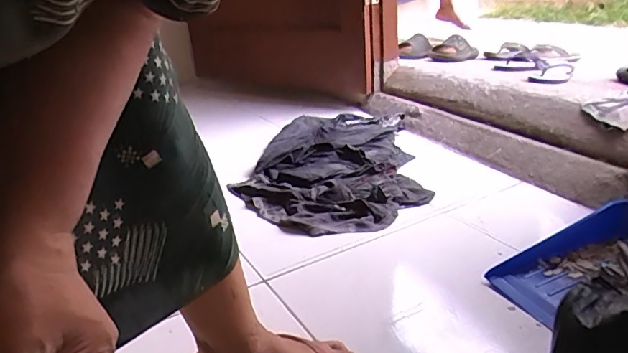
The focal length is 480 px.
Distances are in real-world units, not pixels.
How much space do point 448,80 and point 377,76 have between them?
0.771 ft

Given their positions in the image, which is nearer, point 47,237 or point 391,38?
point 47,237

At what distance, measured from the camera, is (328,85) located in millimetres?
1541

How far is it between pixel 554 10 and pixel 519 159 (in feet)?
6.170

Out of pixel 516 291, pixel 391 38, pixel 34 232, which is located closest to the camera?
pixel 34 232

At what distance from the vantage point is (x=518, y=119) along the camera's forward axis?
3.599 feet

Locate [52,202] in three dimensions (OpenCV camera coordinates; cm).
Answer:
(-15.2, 1.5, 27.6)

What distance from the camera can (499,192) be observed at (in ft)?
3.590

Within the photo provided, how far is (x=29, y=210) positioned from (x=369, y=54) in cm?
130.4

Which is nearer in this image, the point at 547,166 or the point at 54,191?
the point at 54,191

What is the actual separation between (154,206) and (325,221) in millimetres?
517

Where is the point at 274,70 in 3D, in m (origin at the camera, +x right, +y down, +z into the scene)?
(-0.133, -0.353, 1.586)

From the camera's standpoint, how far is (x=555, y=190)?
0.940 meters

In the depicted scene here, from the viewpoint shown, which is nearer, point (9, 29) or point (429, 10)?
point (9, 29)

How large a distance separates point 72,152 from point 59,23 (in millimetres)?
84

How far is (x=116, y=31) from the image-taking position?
303 mm

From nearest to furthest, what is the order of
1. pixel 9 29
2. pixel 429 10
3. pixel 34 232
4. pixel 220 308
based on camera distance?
pixel 9 29
pixel 34 232
pixel 220 308
pixel 429 10

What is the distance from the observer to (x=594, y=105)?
3.163ft

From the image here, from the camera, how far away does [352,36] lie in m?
1.460

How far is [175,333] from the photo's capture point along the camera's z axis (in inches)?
26.07

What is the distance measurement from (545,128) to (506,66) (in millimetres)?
472

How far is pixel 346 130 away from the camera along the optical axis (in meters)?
1.304

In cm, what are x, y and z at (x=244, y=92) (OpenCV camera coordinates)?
(-23.9, -29.1, 163.8)
